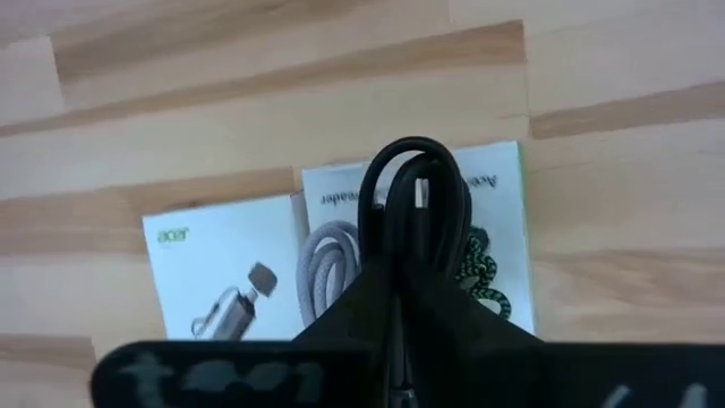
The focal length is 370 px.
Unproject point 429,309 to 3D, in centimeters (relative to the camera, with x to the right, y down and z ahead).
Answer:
(1.3, 2.0, 7.2)

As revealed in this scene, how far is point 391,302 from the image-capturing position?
81mm

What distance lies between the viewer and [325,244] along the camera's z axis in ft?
0.496

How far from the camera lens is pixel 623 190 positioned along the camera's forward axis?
0.131 meters

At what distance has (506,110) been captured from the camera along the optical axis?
13.8 centimetres

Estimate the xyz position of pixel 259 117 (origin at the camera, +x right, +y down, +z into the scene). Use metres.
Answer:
(-0.048, -0.041, 0.168)

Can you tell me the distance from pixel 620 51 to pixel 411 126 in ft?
0.249

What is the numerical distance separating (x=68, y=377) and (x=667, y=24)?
35.7cm

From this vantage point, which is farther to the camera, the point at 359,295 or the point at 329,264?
the point at 329,264

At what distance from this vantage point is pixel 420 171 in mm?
113

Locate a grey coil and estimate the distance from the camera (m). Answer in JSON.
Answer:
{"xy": [330, 266], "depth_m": 0.144}

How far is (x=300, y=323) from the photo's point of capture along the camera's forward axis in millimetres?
158

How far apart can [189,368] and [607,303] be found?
0.494 ft

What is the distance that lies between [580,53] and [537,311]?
9.7 centimetres

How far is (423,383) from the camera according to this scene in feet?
0.256

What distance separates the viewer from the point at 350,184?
145 mm

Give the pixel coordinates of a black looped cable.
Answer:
(414, 183)

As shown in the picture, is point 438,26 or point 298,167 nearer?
point 438,26

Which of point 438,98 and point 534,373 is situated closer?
point 534,373
